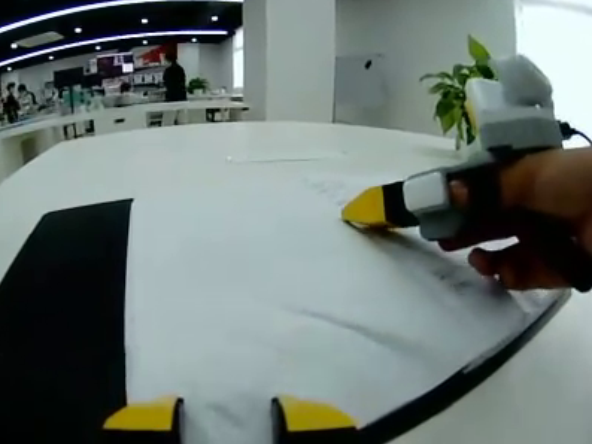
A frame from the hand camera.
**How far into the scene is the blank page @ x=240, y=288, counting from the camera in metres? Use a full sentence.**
The range from the camera to the blank page @ x=240, y=288 is 0.18 metres.

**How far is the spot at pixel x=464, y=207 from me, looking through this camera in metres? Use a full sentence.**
The distance from the camera to the spot at pixel x=464, y=207 is 0.19 metres.

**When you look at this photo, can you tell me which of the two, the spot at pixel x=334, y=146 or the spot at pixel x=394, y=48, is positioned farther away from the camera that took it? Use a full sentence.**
Between the spot at pixel x=334, y=146 and the spot at pixel x=394, y=48, the more distant from the lens is the spot at pixel x=394, y=48.

